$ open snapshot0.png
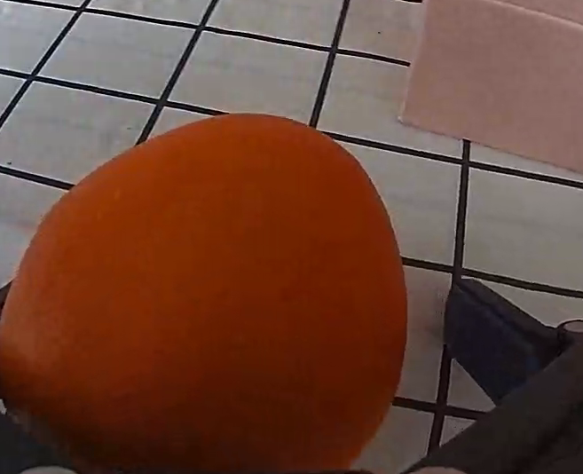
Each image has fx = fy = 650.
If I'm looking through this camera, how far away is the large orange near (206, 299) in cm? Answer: approx. 8.9cm
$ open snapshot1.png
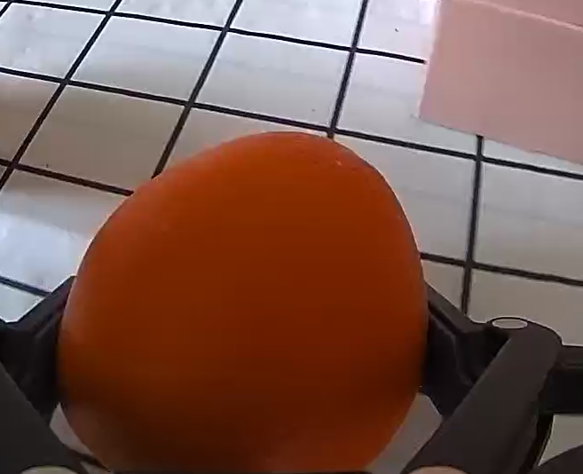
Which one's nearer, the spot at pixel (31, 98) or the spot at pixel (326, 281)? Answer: the spot at pixel (326, 281)
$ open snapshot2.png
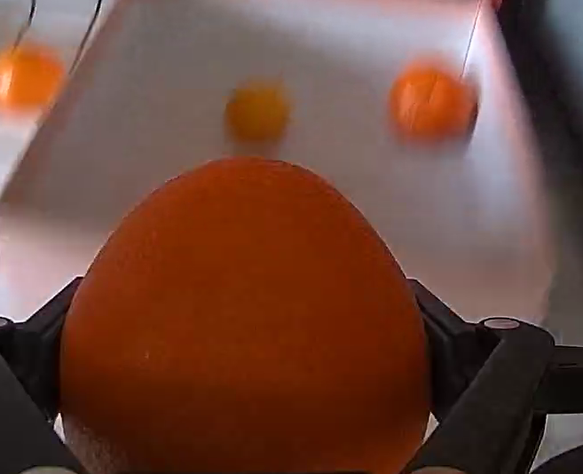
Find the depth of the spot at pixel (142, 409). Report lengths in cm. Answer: approx. 9.1cm
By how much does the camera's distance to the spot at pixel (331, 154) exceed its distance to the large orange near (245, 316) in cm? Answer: approx. 24.7cm
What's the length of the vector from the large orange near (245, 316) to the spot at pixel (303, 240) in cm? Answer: approx. 1.5cm
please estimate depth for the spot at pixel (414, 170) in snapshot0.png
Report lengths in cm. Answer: approx. 18.9cm
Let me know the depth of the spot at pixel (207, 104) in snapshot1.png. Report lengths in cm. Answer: approx. 21.2cm
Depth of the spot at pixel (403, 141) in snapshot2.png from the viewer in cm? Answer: approx. 35.2cm
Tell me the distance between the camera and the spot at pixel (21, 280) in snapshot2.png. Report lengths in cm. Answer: approx. 23.1cm
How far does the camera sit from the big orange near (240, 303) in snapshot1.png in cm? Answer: approx. 9.5cm
